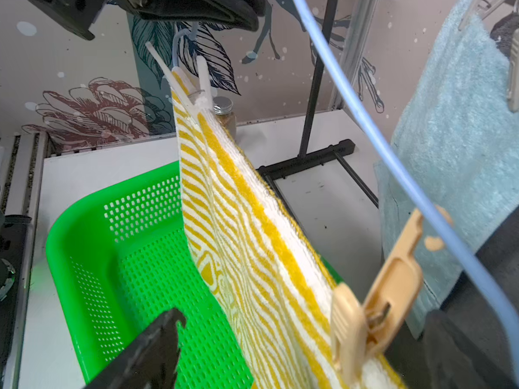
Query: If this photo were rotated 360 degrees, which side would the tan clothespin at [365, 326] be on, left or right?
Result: right
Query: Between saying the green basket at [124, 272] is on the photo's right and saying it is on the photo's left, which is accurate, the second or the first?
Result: the second
